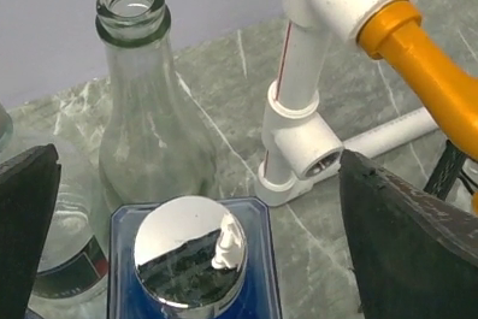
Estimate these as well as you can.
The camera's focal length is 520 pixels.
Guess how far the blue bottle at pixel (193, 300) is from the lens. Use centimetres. Around 15.1 centimetres.
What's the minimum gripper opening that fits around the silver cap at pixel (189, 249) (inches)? Around 1.4 inches.
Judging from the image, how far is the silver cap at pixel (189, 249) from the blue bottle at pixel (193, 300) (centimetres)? Around 1.4 centimetres.
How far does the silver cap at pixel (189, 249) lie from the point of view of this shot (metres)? Around 0.153 metres.
